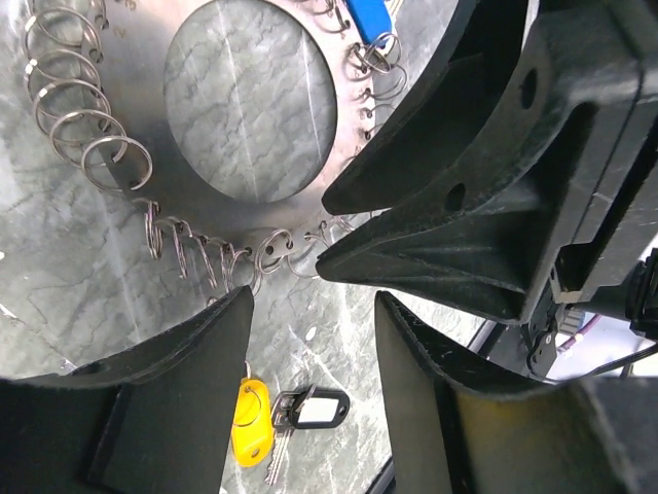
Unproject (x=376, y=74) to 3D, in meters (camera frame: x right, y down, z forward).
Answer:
(0.027, -0.097, 0.222)

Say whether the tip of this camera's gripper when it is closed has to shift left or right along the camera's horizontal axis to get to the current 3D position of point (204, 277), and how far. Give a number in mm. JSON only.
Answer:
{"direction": "left", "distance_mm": 48}

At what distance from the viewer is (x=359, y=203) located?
7.07 inches

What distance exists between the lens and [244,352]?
13.7 cm

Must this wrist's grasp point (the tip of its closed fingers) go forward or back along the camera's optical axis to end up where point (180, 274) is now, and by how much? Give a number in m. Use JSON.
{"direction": "forward", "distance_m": 0.020}

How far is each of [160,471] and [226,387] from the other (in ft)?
0.140

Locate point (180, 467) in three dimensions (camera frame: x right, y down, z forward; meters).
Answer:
(-0.030, 0.045, 0.082)

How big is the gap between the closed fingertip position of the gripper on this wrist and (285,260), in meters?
0.057

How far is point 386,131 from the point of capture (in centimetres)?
15.2

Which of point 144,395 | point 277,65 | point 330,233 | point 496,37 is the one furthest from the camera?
point 330,233

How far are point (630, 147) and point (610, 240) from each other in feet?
0.122

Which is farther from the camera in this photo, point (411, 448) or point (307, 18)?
point (307, 18)

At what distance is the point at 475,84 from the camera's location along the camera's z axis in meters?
0.128

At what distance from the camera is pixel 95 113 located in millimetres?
140

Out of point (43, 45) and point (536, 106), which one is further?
point (43, 45)

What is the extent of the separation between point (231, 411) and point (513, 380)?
0.281 feet

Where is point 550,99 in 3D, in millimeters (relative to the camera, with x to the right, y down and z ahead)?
(38, -26, 68)

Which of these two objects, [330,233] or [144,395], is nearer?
[144,395]

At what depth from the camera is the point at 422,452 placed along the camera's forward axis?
74 mm

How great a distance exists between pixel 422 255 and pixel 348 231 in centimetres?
9.2

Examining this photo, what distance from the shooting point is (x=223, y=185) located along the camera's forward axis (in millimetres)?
175

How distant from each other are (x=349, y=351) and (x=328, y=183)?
0.101 m

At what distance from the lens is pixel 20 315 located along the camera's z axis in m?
0.136

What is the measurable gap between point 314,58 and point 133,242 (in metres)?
0.120

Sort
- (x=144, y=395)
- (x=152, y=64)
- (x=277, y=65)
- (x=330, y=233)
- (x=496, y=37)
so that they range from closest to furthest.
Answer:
(x=144, y=395) → (x=496, y=37) → (x=152, y=64) → (x=277, y=65) → (x=330, y=233)

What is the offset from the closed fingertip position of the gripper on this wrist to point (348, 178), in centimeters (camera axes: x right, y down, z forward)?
(1.4, -4.7, 1.8)

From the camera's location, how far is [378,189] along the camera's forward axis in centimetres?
17.2
